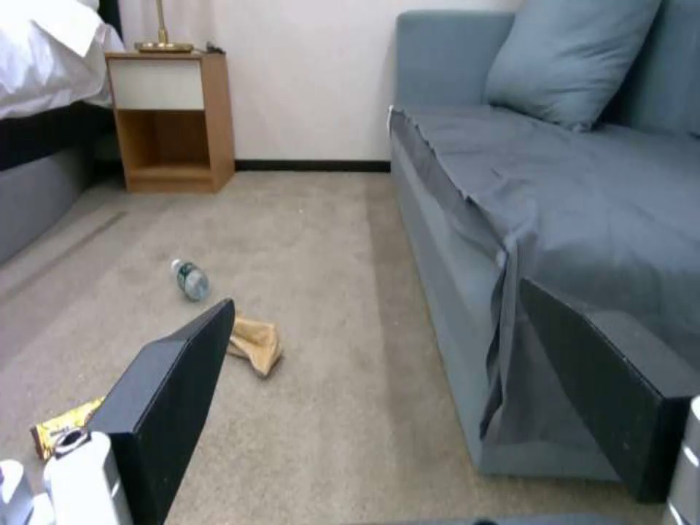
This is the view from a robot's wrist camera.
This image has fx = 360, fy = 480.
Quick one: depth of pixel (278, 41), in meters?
About 1.72 m from the camera.

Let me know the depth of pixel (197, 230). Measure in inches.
It's about 50 in away.

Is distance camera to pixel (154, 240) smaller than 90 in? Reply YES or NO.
YES

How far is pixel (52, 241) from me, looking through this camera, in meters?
The camera is 1.18 m from pixel (52, 241).

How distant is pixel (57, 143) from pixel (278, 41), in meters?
Approximately 0.96 m.

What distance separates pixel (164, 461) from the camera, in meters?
About 0.08 m.

